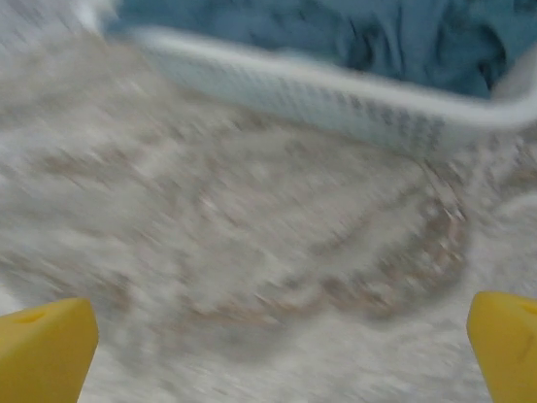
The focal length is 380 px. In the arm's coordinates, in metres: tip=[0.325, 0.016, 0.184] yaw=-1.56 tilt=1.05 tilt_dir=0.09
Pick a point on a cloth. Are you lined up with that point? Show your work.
Cloth: pixel (446, 23)
Where the gripper would land if lowered straight down: (324, 382)
Gap right in the image ≈ 0.098 m
Gap up in the image ≈ 0.182 m
Image right, in the arm's axes = (cos(yaw), sin(yaw)) = (cos(-1.56), sin(-1.56)) = (0.011, -1.000)
Image up, in the arm's axes = (-sin(yaw), cos(yaw)) = (1.000, 0.011)
Move = gap right × image right + gap up × image up = 0.098 × (0.011, -1.000) + 0.182 × (1.000, 0.011) = (0.183, -0.096) m
Goal = tip + move = (0.325, 0.016) + (0.183, -0.096) = (0.508, -0.080) m
Length of the move = √(0.183² + (-0.096)²) = 0.207 m
Lined up (within 0.02 m)? 0.207 ≥ 0.02, so no
